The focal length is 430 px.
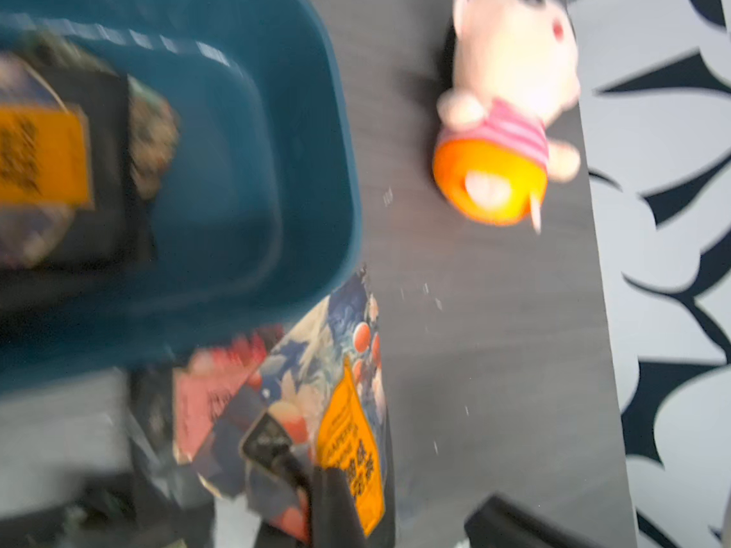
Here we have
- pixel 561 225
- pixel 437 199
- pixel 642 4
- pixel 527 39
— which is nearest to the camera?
pixel 527 39

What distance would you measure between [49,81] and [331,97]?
0.415 feet

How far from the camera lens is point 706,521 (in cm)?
54.6

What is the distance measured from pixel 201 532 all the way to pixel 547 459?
0.332 metres

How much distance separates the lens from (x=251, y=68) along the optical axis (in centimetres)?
24.1

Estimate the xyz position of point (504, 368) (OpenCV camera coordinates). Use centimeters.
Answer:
(11.6, 7.6, 40.2)

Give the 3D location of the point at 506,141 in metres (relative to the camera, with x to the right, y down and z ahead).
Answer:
(0.097, -0.089, 0.323)

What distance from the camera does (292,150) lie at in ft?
0.795

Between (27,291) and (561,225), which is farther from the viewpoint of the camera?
(561,225)

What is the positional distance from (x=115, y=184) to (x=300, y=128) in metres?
0.107

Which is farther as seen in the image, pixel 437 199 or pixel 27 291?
pixel 437 199

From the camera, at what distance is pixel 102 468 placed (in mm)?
185

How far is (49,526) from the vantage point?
16.9cm

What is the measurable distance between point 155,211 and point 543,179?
273 mm

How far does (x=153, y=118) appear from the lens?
0.645 ft

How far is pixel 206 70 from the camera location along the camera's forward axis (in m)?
0.232

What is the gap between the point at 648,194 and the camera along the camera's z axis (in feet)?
1.911

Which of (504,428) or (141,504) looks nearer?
(141,504)

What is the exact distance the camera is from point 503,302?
412mm

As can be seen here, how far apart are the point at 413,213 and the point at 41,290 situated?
259 mm

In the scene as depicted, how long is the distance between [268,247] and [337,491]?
0.177m

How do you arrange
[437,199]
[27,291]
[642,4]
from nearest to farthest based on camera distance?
1. [27,291]
2. [437,199]
3. [642,4]

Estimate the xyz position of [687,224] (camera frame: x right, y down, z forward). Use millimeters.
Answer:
(360, -55, 556)
